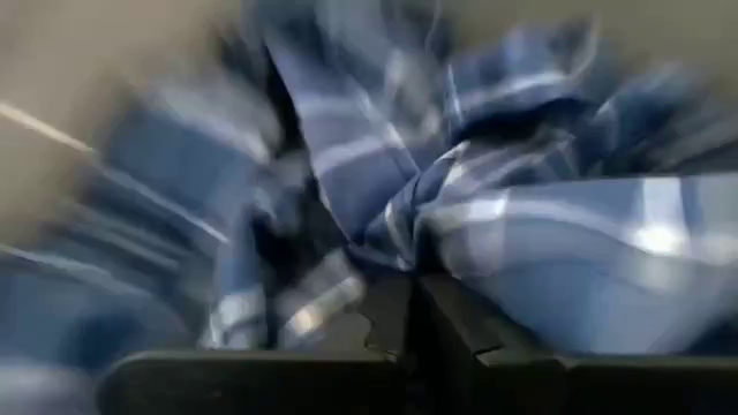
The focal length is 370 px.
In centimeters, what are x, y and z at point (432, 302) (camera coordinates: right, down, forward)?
(1.3, 1.9, 7.8)

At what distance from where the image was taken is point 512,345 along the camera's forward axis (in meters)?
0.058

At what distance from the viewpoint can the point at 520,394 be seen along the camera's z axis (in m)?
0.044

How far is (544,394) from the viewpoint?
3.8 cm

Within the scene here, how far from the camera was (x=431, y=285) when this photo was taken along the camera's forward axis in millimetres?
84

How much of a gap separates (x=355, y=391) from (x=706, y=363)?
3.2cm

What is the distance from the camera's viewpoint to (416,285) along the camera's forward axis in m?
0.087

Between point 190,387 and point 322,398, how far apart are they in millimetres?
12

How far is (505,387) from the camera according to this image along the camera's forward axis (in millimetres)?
47

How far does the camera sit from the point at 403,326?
6.6 centimetres

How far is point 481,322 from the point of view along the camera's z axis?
6.6cm

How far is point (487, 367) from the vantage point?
5.3 centimetres

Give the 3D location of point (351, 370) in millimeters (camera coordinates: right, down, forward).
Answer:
(-2, 14, 34)

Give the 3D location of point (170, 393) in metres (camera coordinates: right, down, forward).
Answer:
(-0.019, 0.017, 0.035)

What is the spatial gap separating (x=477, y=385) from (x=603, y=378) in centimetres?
2.6
